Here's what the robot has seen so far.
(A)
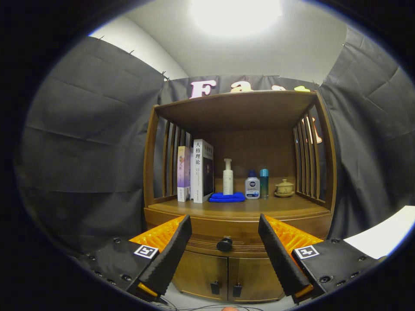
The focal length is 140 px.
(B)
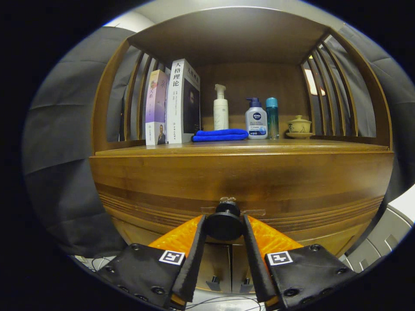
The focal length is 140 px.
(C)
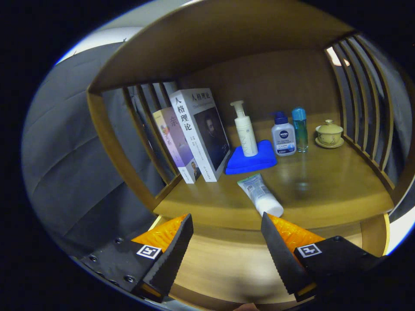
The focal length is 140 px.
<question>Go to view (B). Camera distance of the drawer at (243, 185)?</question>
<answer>About 5.6in</answer>
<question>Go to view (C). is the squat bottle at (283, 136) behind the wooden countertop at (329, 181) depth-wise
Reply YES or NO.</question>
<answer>YES</answer>
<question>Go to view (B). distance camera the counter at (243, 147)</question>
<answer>About 5.6in</answer>
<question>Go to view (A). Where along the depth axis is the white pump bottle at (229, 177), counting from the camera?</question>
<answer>About 22.5in</answer>
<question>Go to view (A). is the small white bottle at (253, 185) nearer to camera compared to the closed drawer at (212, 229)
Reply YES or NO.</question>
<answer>NO</answer>
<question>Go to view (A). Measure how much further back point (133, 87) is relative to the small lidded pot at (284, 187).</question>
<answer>About 23.0in</answer>
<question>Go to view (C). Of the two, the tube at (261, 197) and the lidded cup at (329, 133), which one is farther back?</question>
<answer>The lidded cup</answer>
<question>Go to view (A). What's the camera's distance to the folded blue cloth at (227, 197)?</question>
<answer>About 19.6in</answer>
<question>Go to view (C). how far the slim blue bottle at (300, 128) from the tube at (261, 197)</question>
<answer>About 9.3in</answer>
